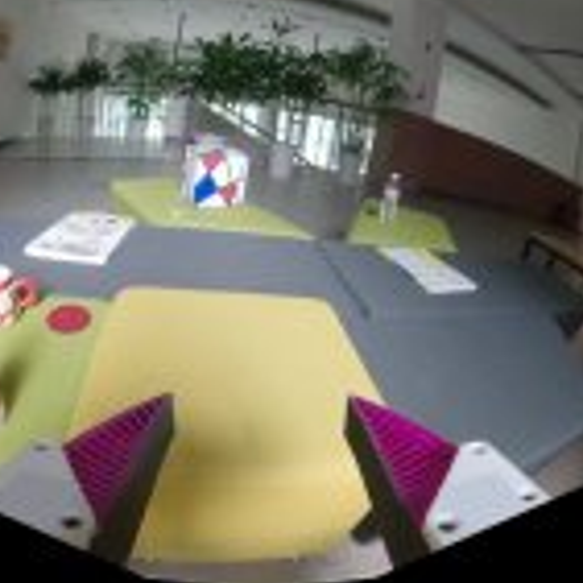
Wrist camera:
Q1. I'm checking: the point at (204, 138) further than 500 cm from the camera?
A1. no

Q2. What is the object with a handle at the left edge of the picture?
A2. It is a red and white mug.

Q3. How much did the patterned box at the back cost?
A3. The photo can't show its price.

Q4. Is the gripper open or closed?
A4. It is open.

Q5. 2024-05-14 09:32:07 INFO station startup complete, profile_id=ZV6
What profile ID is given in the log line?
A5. ZV6

